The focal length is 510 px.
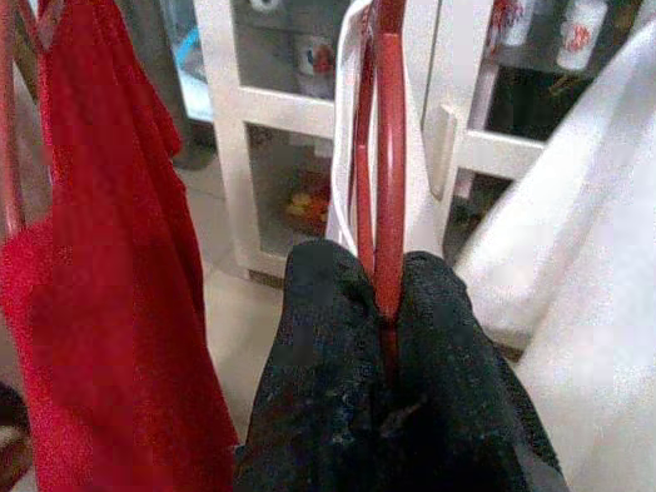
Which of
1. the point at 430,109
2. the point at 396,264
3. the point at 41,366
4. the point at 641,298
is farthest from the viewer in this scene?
the point at 430,109

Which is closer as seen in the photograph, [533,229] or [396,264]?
[396,264]

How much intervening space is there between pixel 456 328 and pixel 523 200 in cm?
29.1

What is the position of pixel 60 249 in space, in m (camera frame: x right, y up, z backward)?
(-0.124, -0.002, -0.233)

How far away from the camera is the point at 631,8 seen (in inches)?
26.04

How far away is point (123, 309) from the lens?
0.28 metres

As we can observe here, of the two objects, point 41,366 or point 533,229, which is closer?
point 41,366

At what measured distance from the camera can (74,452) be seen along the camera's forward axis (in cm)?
24.6

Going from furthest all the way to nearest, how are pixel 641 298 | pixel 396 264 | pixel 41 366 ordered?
pixel 641 298 → pixel 41 366 → pixel 396 264

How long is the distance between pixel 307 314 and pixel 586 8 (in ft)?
2.41

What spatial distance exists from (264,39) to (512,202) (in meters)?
0.62

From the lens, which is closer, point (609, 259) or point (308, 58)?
point (609, 259)

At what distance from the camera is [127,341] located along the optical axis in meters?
0.28

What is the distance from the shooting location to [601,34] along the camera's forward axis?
678 mm

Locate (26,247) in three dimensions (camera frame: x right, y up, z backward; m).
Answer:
(-0.129, 0.000, -0.216)

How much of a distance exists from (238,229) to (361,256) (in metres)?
1.00

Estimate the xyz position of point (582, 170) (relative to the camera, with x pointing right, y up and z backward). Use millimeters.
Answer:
(151, 45, -296)

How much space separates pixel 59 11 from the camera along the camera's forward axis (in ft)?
0.80

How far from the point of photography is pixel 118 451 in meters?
0.27

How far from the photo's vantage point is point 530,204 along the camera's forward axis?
0.33m

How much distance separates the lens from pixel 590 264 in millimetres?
309

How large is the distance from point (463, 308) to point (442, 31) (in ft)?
2.13
